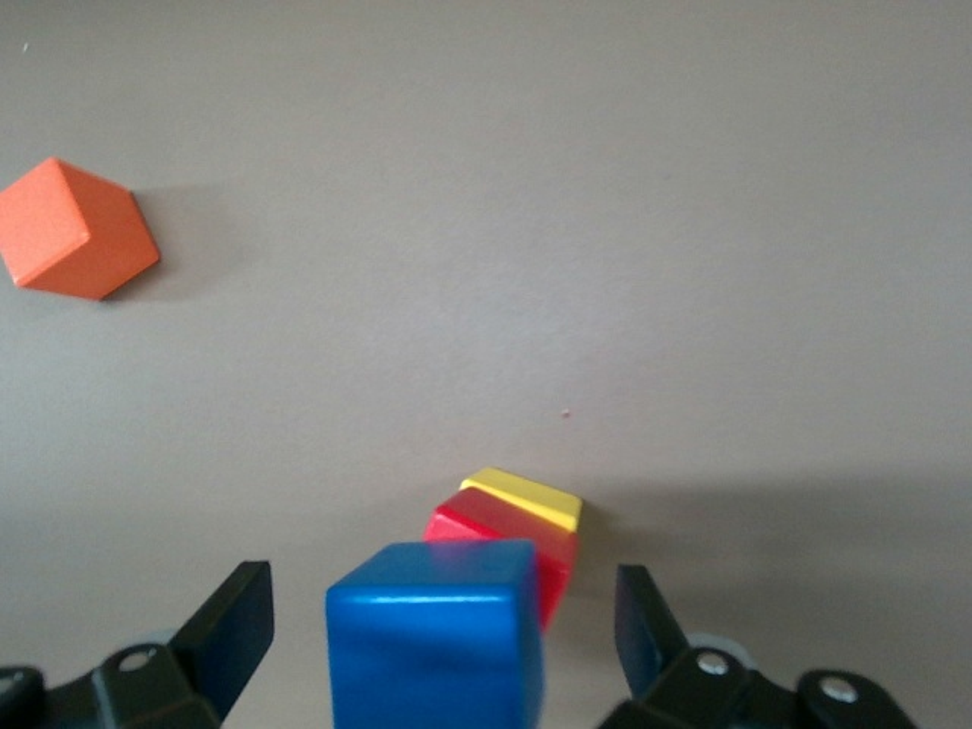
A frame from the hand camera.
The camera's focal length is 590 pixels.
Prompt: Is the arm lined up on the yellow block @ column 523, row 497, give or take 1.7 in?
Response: yes

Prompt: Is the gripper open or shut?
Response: Open

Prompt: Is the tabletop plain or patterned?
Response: The tabletop is plain, with no pattern.

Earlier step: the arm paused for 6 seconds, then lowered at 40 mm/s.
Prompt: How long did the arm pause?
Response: The arm paused for 6 seconds.

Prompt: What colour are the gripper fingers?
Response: Black

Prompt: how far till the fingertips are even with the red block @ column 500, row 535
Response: Estimated 1.3 in.

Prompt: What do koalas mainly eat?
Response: Eucalyptus leaves

